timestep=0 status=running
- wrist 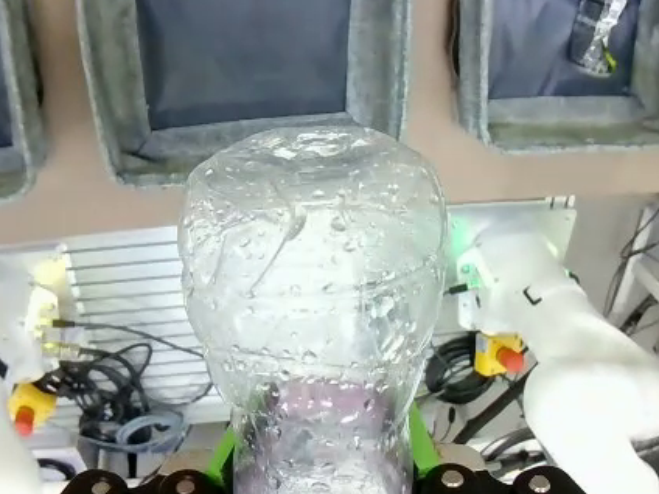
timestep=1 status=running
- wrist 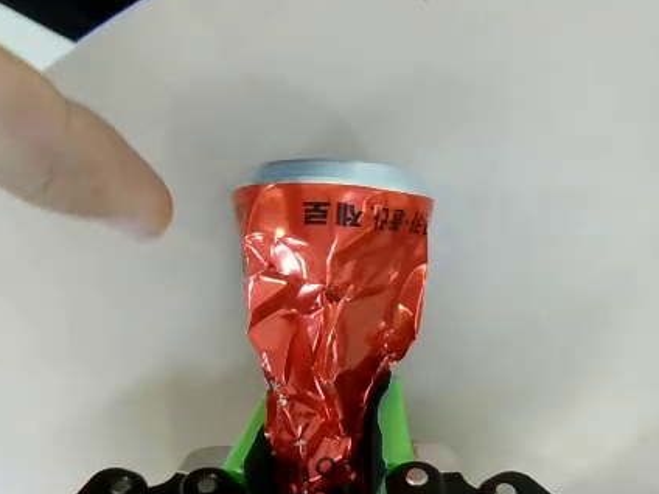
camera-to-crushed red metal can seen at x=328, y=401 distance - 12.2 cm
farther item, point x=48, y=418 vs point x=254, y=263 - point x=48, y=418
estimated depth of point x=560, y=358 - 17.3 cm
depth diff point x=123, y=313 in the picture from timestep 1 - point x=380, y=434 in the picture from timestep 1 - 4.5 cm
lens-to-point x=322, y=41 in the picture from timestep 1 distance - 16.7 cm
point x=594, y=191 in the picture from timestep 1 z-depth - 17.1 cm
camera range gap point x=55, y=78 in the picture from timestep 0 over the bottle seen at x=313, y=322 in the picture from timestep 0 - 40.2 cm
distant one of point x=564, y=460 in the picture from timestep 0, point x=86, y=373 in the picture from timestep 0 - point x=86, y=373 in the picture from timestep 0
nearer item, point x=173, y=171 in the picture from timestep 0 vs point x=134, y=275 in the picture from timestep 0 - point x=173, y=171 in the picture from timestep 0
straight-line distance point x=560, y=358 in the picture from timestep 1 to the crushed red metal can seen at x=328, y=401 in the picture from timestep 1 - 9.2 cm
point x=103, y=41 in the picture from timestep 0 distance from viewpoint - 47.8 cm
